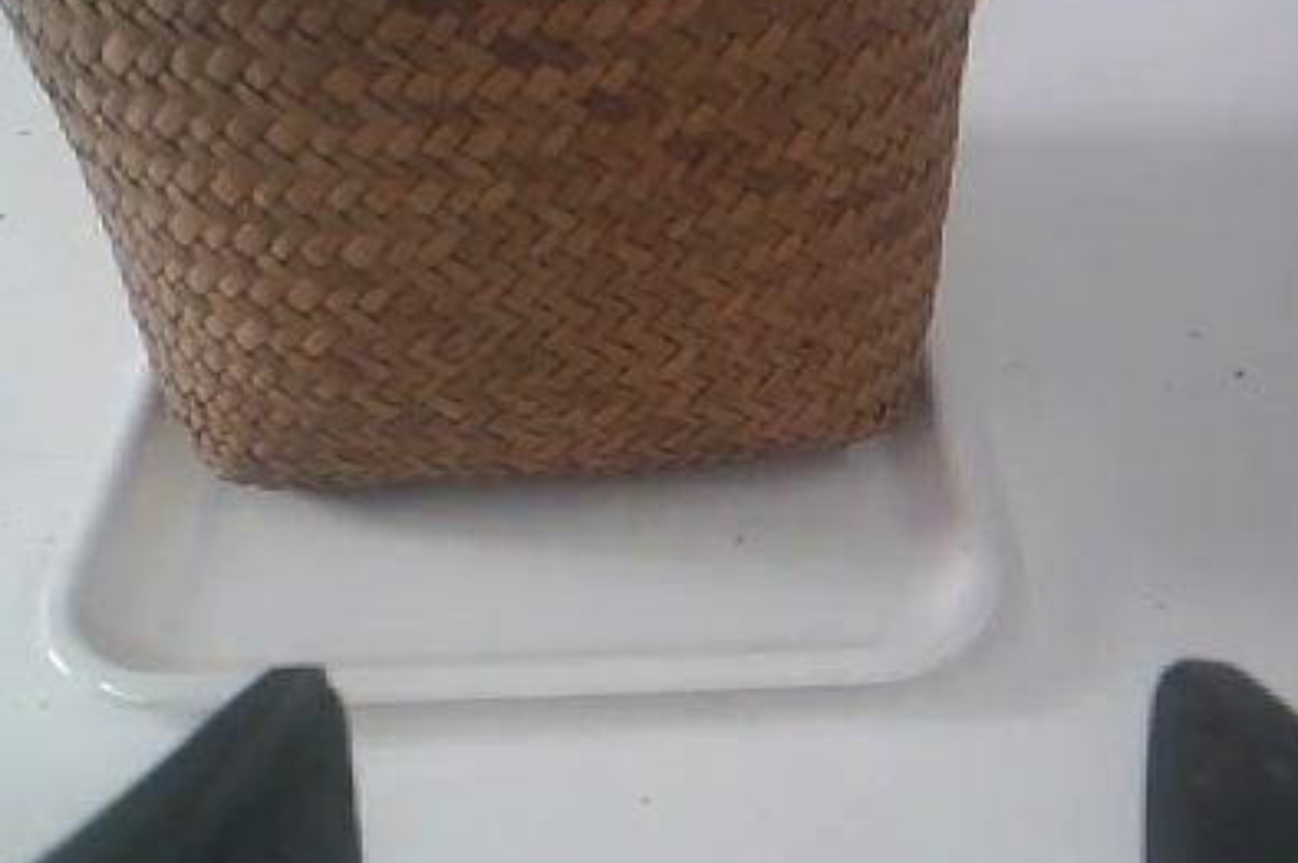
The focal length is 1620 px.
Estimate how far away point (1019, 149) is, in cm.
49.9
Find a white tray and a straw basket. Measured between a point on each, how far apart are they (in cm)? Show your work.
White tray: at (545, 591), depth ≈ 35.0 cm
Straw basket: at (479, 67), depth ≈ 27.9 cm
Difference in the image plane ≈ 10.0 cm
Depth difference = 35.0 - 27.9 = 7.1 cm
Distance = √(difference in the image plane² + depth difference²) = √(10.0² + 7.1²) = 12.3 cm
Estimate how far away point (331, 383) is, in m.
0.335
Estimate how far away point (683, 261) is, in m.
0.321
